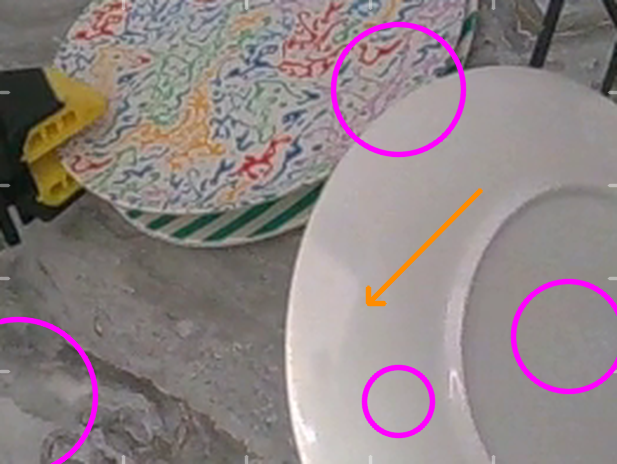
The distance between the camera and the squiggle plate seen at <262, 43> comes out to 0.566 meters.
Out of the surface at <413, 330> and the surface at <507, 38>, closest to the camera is the surface at <413, 330>.
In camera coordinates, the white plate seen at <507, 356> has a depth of 0.289 meters.
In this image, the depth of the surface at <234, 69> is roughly 0.566 meters.
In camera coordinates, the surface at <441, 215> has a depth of 0.298 meters.
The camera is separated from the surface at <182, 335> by 0.507 meters.
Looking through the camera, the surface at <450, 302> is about 0.284 meters away.
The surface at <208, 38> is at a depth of 0.586 meters.
